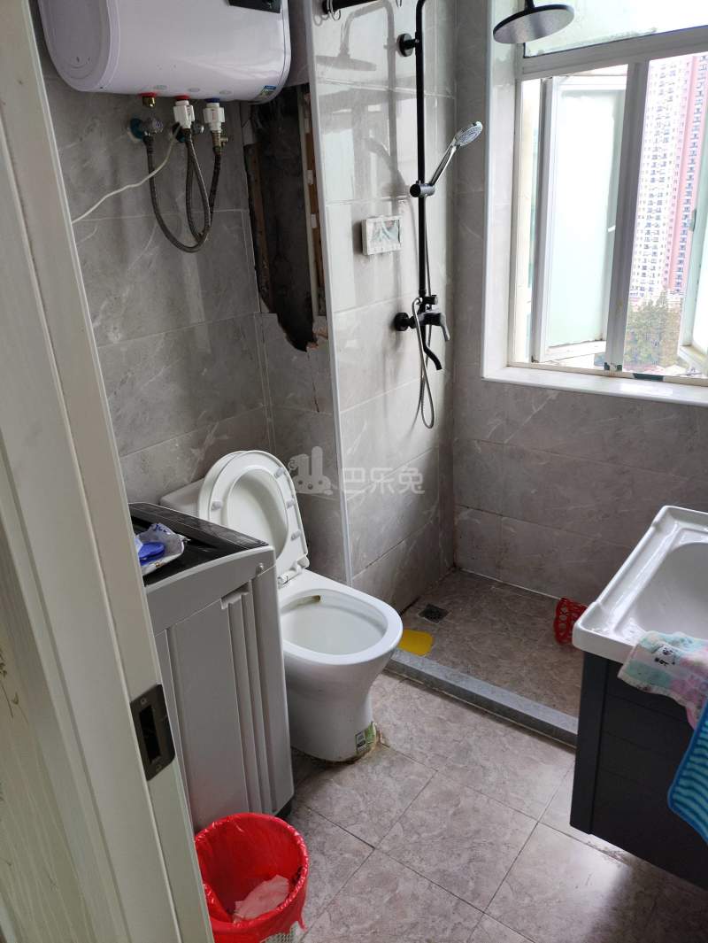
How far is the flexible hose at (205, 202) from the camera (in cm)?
169.7
